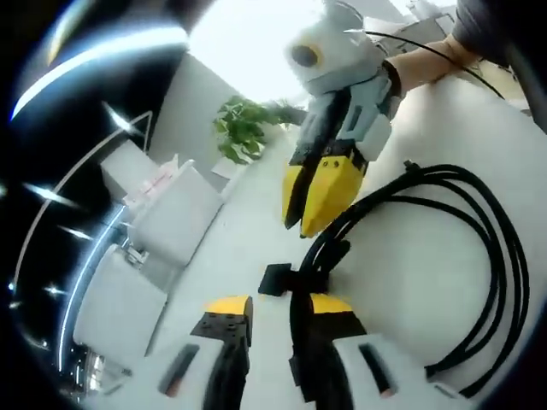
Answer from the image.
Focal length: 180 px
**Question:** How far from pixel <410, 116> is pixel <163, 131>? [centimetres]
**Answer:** I'd say 394.8 centimetres.

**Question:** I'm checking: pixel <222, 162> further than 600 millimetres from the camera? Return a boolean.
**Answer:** True

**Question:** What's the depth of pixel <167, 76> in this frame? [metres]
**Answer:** Approximately 1.949 metres.

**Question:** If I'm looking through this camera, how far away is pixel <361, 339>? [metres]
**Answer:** Somewhere near 0.053 metres.

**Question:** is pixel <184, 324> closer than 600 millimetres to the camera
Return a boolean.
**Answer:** True

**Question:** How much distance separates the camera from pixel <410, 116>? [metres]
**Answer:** It's roughly 0.168 metres from the lens.

